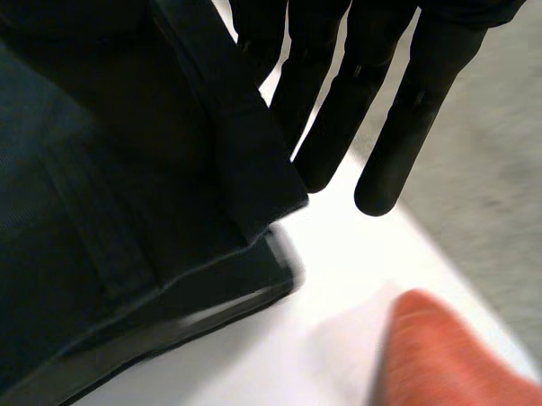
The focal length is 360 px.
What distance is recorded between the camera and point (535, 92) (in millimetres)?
457

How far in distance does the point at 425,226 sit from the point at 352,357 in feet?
1.159

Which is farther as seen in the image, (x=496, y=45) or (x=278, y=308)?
(x=496, y=45)

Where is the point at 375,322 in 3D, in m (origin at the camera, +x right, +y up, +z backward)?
(0.099, -0.114, -0.338)

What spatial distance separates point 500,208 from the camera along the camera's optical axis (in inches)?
20.16

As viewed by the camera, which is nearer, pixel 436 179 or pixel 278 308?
pixel 278 308

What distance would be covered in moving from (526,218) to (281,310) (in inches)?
16.30

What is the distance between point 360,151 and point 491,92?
0.201 metres

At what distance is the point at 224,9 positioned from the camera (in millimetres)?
651

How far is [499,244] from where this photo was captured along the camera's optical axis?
52.3cm

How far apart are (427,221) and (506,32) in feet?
0.926

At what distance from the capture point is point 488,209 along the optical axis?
0.521 m

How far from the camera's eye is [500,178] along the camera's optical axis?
1.649 feet

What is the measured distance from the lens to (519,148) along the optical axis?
0.481 meters

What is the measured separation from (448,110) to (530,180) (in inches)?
5.70

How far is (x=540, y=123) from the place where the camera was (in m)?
0.461

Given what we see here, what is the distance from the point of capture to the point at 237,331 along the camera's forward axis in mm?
245

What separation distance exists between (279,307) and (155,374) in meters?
0.108

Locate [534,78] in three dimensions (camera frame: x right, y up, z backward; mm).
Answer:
(337, 159, -454)

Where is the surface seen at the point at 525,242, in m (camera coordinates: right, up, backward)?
(0.360, -0.056, -0.503)
